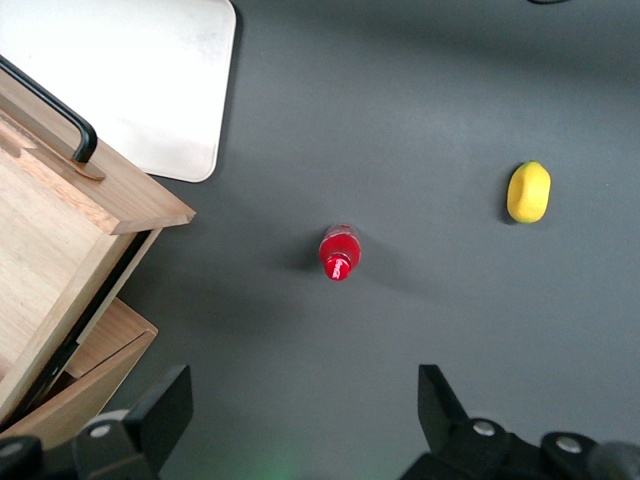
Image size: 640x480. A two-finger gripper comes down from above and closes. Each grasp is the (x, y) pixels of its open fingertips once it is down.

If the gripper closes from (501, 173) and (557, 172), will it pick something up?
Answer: Yes

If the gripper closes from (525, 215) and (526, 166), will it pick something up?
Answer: No

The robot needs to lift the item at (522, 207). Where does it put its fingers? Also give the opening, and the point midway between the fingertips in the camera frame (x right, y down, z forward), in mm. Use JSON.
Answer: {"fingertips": [[497, 196], [554, 190]], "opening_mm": 80, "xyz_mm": [284, -67, 541]}

